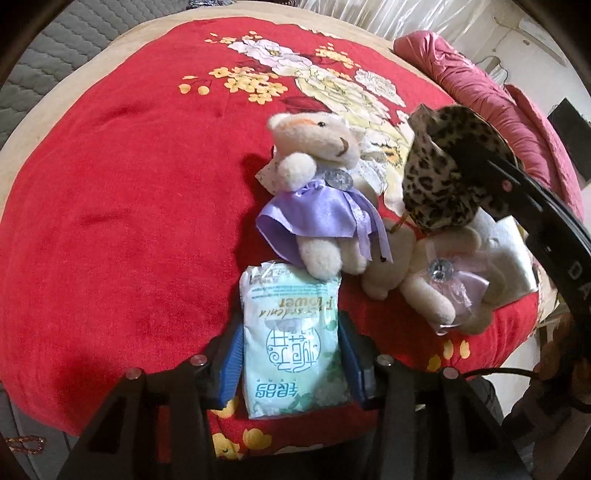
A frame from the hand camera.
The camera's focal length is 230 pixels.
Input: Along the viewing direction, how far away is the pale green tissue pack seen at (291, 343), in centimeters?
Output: 9.7 centimeters.
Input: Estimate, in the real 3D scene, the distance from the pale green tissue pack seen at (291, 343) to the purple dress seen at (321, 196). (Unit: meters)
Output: 0.069 meters.
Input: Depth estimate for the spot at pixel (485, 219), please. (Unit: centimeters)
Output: 12.0 centimeters.
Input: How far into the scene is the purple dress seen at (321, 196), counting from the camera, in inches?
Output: 4.1 inches.
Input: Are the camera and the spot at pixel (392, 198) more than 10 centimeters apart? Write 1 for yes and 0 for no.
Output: 1
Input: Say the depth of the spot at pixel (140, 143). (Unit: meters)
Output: 0.128 meters.
